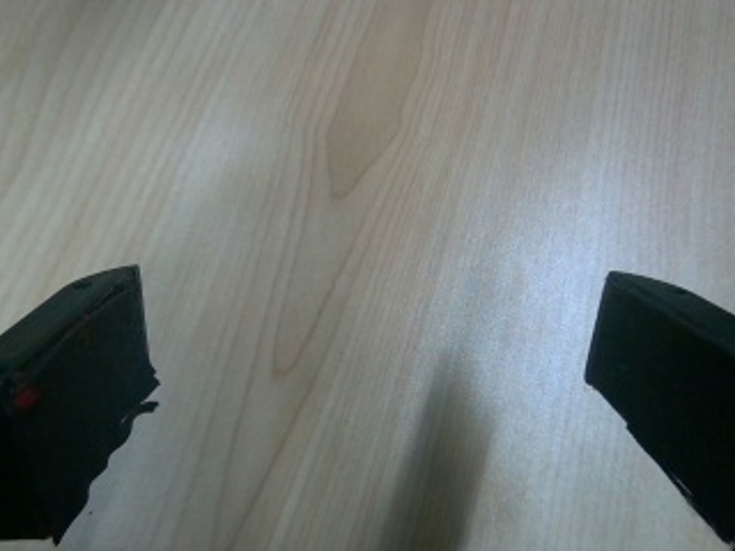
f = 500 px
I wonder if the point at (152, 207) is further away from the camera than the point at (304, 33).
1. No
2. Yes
1.
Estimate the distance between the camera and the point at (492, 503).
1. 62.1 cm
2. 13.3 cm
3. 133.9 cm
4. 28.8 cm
2.
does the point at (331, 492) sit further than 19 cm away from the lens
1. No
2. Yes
1.
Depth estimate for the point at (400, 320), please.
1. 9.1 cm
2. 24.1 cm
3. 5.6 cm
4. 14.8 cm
4.
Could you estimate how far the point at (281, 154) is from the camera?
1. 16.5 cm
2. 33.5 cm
1.
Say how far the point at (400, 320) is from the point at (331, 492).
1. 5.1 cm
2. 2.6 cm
1.
